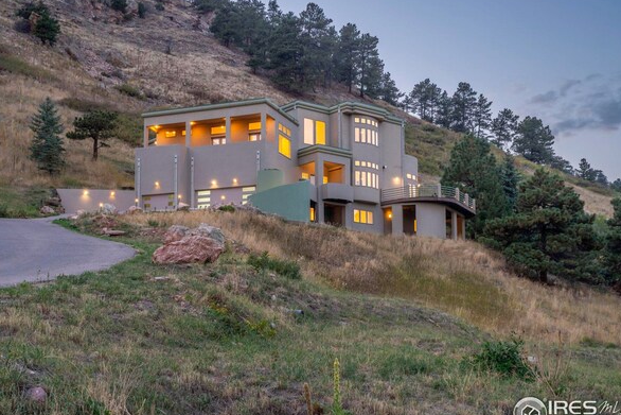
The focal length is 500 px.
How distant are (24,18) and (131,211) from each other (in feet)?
195

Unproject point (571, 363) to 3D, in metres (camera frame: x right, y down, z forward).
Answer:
(4.96, 2.96, 9.48)

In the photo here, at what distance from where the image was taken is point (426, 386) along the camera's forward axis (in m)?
6.25

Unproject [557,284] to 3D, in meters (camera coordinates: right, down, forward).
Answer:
(15.43, 4.83, 31.15)

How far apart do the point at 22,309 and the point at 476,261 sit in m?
26.8

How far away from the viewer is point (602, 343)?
51.3ft

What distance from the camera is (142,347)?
6829mm

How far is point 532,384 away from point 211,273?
758 centimetres

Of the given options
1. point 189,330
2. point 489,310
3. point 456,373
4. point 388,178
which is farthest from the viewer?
point 388,178

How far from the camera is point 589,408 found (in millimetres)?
5788

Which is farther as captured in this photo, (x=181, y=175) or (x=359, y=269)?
(x=181, y=175)

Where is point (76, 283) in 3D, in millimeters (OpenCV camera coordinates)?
(-4584, 1496, 9671)

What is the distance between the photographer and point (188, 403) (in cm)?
492

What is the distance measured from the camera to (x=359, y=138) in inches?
1580

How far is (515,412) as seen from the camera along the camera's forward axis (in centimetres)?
528

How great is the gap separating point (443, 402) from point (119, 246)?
44.1ft

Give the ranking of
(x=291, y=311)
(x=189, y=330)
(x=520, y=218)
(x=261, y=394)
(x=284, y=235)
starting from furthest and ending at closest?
1. (x=520, y=218)
2. (x=284, y=235)
3. (x=291, y=311)
4. (x=189, y=330)
5. (x=261, y=394)

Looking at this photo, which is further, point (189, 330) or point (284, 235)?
point (284, 235)

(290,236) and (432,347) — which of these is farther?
(290,236)

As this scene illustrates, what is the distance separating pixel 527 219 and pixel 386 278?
15262 millimetres

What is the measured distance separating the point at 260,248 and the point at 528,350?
10908 millimetres

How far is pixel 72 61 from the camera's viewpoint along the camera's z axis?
66947 mm

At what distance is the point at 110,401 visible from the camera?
4253 mm
